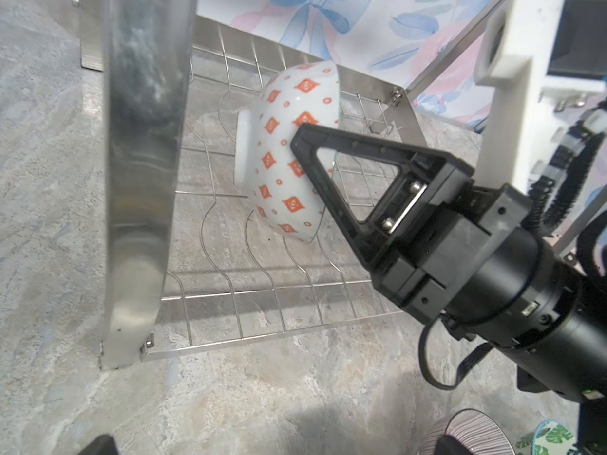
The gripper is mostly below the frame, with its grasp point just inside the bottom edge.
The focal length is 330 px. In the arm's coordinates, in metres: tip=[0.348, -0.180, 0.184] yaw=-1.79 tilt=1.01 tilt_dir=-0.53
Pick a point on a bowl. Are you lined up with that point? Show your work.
Bowl: at (301, 95)
Going straight down, the gripper lands at: (167, 447)
Gap right in the image ~ 0.021 m
Gap up in the image ~ 0.169 m
Image right, in the arm's axes = (cos(yaw), sin(yaw)) = (cos(-1.79), sin(-1.79)) = (-0.217, -0.976)
Image up, in the arm's axes = (-sin(yaw), cos(yaw)) = (0.976, -0.217)
Move = gap right * image right + gap up * image up = 0.021 * (-0.217, -0.976) + 0.169 * (0.976, -0.217) = (0.160, -0.057) m
Target = tip + move = (0.348, -0.180) + (0.160, -0.057) = (0.508, -0.237) m
Length of the move = sqrt(0.160**2 + (-0.057)**2) = 0.170 m
Lined up (within 0.02 m)? 0.170 >= 0.02, so no
